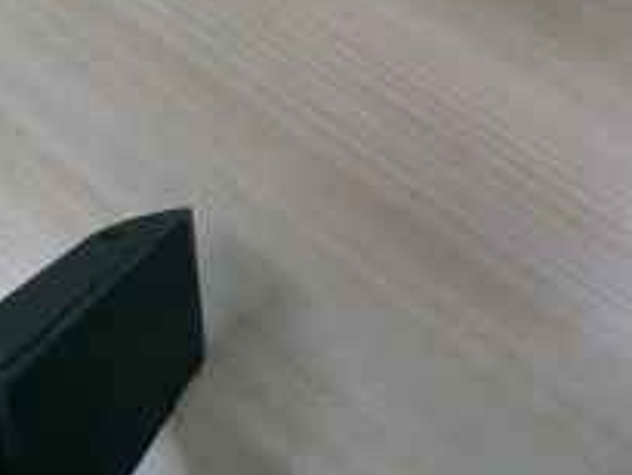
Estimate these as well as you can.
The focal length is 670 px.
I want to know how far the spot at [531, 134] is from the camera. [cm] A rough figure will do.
11
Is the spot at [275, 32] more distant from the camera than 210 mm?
No
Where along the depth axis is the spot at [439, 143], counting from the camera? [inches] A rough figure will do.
4
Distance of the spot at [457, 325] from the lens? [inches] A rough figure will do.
4
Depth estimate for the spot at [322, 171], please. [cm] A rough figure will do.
11
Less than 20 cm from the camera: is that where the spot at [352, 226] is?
Yes
